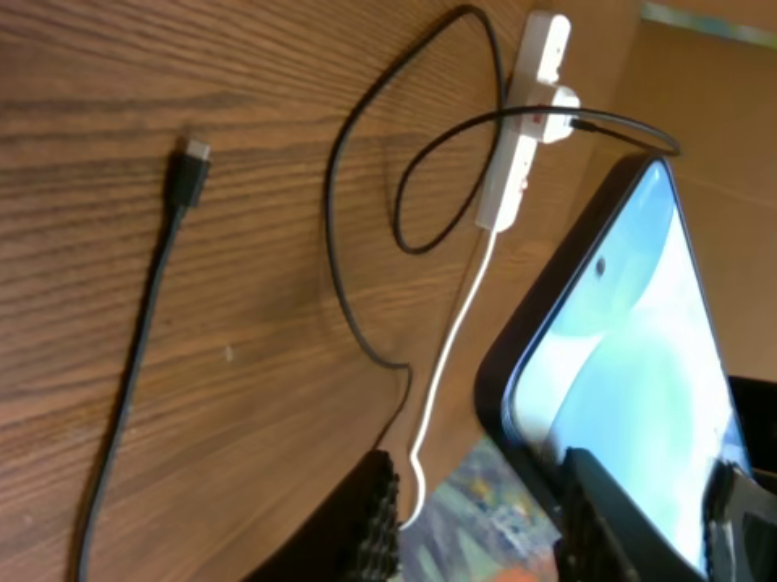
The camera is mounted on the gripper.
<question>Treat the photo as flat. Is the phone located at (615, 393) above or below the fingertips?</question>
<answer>above</answer>
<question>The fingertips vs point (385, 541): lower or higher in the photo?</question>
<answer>higher</answer>
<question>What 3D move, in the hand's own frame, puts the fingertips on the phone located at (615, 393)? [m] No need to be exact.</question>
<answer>0.03 to the right; 0.00 up; 0.02 forward</answer>
